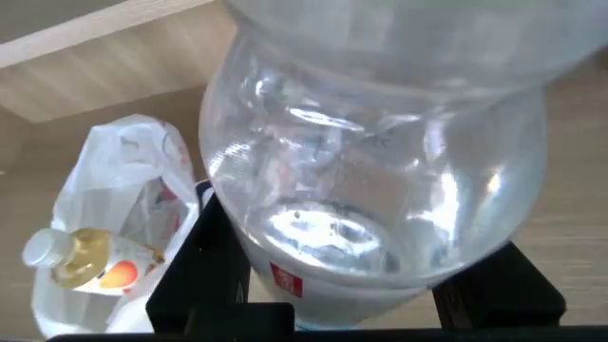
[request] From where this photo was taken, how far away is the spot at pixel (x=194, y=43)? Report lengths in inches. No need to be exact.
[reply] 22 inches.
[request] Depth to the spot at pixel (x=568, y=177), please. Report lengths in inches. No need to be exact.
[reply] 13 inches.
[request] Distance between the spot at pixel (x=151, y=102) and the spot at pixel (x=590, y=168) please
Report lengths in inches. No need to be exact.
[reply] 29 inches.
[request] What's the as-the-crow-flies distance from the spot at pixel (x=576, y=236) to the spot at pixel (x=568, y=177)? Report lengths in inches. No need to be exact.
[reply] 3 inches.
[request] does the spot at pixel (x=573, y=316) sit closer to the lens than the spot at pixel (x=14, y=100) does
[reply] Yes.
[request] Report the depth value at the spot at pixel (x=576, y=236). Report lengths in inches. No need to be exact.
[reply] 12 inches.
